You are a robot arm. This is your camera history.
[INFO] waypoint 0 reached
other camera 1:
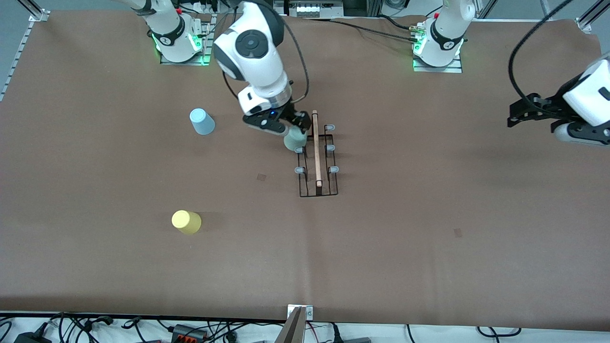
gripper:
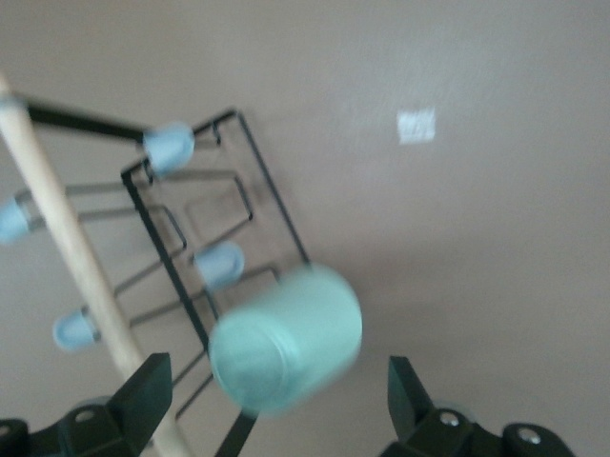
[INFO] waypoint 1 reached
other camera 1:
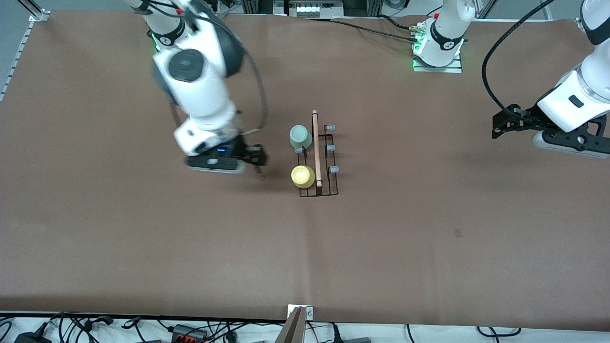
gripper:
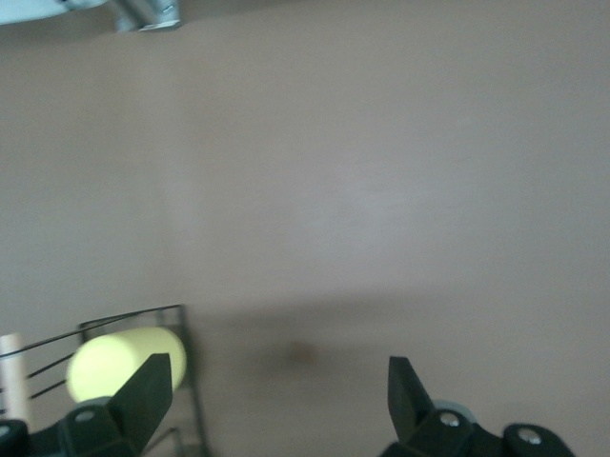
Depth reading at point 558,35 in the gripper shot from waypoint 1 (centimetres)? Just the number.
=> 41.7
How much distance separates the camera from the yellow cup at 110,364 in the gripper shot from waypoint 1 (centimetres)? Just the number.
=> 30.4
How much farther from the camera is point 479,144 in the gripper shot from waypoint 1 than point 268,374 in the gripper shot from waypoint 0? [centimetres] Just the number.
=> 23.3
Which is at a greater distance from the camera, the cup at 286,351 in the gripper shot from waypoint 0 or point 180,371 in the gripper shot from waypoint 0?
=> point 180,371 in the gripper shot from waypoint 0
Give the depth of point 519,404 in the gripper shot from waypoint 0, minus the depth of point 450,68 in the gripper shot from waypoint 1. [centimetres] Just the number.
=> -10.5
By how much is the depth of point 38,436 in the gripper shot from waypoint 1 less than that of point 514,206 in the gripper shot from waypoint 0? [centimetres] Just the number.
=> 19.7
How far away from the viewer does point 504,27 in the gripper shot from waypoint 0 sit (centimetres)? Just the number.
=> 28.6
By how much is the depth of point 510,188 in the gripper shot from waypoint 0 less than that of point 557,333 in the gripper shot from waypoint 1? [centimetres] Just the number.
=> 10.1
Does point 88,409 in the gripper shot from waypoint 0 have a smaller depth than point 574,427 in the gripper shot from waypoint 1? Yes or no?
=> Yes.
